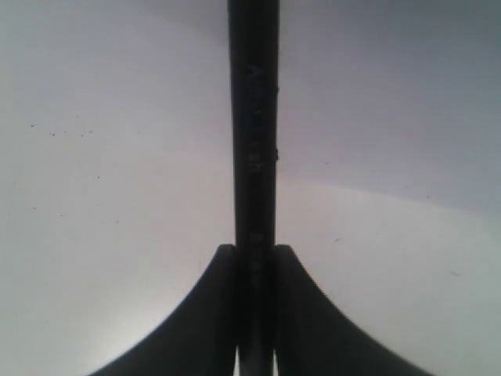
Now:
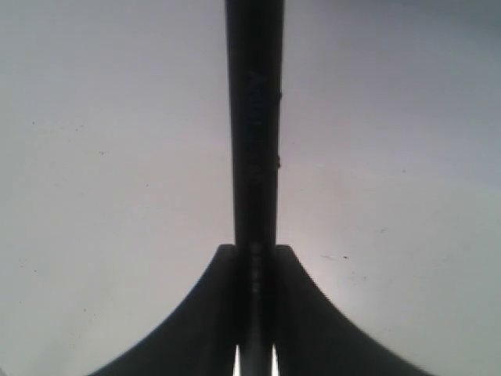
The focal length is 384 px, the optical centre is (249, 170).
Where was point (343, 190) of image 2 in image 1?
[306, 198]
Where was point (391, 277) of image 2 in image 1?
[336, 289]
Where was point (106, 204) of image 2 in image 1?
[45, 199]
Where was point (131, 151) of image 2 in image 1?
[92, 141]
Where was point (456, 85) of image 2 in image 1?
[419, 108]
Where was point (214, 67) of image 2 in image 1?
[203, 64]
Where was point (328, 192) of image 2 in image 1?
[292, 199]
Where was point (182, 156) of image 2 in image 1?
[148, 150]
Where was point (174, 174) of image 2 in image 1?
[136, 169]
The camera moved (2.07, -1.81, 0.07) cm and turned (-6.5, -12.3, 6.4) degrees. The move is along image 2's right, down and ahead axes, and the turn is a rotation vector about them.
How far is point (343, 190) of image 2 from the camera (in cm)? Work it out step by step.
In image 1: (306, 198)
Lens distortion: small
With the camera's turn undone = (306, 198) rotated by (6.5, 12.3, -6.4) degrees = (395, 143)
Parallax in x = 395 - 343 = 52 px
Pixels from centre = 395 - 249 = 146 px
Depth = (focal length · move right - pixels from centre · move ahead) / parallax = (384 · 2.07 - 146 · 0.07) / 52 = (794.88 - 10.22) / 52 = 784.66 / 52 = 15.1 cm
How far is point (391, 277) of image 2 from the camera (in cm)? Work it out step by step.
In image 1: (336, 289)
Lens distortion: small
With the camera's turn undone = (336, 289) rotated by (6.5, 12.3, -6.4) degrees = (436, 234)
Parallax in x = 436 - 391 = 45 px
Pixels from centre = 436 - 249 = 187 px
Depth = (focal length · move right - pixels from centre · move ahead) / parallax = (384 · 2.07 - 187 · 0.07) / 45 = (794.88 - 13.09) / 45 = 781.79 / 45 = 17.4 cm
